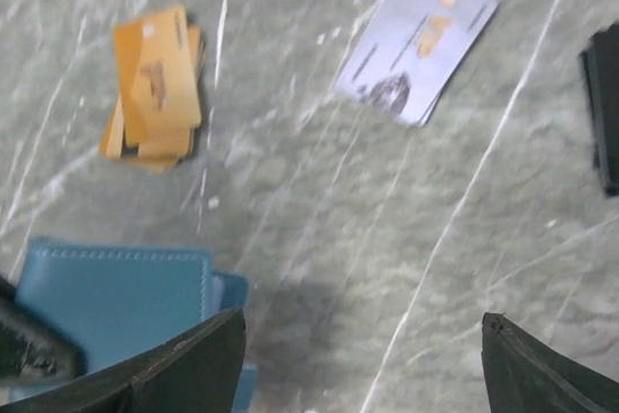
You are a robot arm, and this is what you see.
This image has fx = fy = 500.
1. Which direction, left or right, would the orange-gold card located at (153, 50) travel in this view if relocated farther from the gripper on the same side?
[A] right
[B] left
B
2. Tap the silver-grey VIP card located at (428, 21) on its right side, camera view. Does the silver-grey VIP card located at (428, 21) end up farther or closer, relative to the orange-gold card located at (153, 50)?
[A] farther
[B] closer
B
